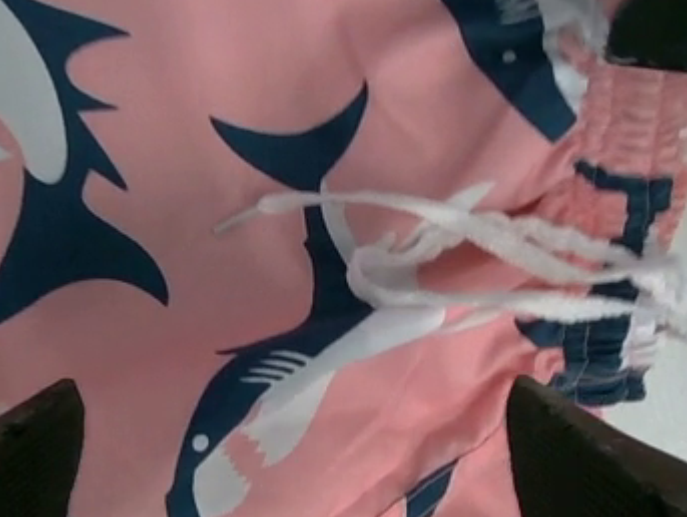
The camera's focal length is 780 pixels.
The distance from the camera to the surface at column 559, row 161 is 201 millimeters.
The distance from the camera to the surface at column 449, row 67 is 206 millimeters.
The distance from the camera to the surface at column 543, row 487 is 129 millimeters.
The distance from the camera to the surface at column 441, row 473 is 211 millimeters.
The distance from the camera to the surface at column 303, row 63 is 209 millimeters.
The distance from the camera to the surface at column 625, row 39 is 193 millimeters.
